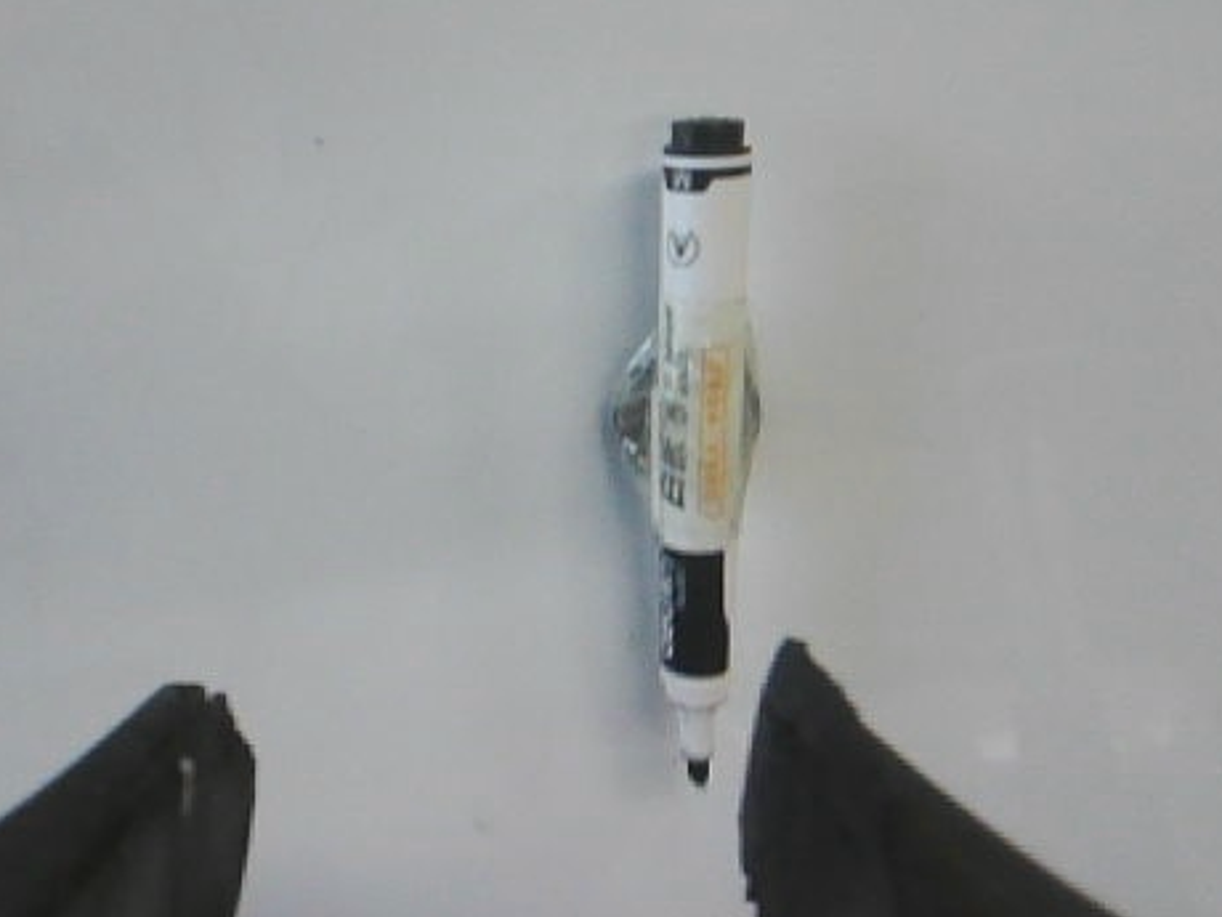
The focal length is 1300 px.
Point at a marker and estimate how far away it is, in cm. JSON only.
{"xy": [702, 413], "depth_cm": 23.9}
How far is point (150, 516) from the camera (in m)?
0.27
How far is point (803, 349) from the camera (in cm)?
25.7
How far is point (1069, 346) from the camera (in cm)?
25.7
